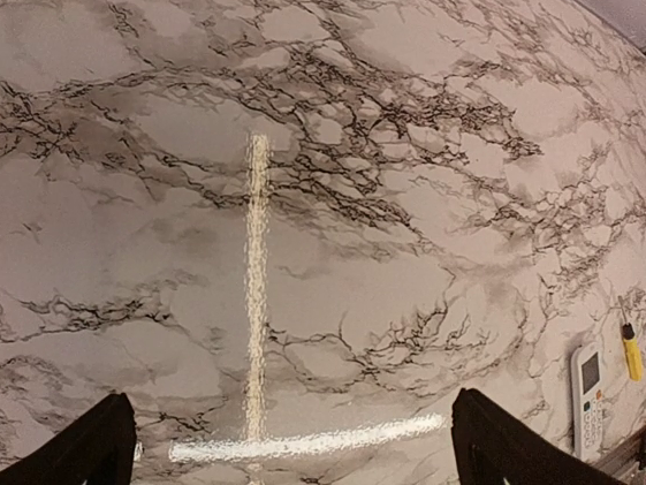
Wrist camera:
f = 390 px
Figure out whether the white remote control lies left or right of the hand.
right
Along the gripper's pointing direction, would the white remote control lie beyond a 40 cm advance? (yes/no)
no
